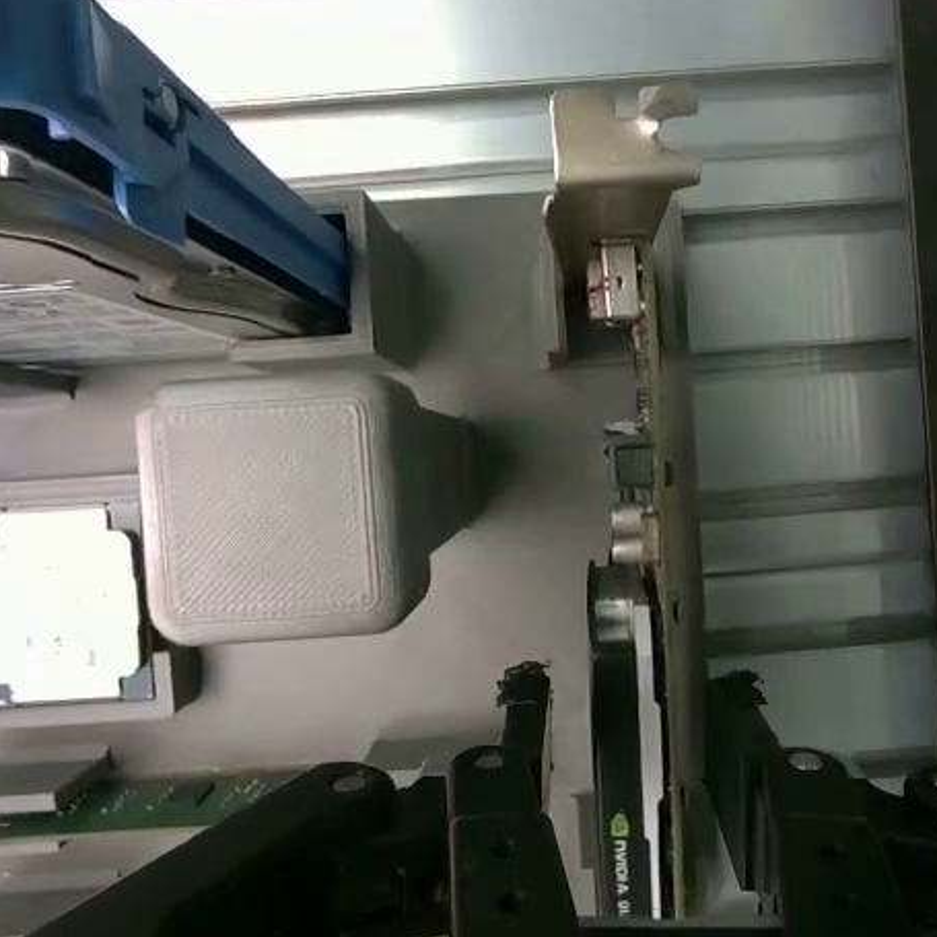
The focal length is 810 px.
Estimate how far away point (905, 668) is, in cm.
23.3
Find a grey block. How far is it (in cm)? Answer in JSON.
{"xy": [279, 513], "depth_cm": 8.5}
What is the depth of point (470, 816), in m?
0.091
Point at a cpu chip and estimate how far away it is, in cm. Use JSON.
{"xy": [48, 610], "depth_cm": 20.7}
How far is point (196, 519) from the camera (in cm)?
8.5
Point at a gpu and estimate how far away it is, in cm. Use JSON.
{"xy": [651, 470], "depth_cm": 15.1}
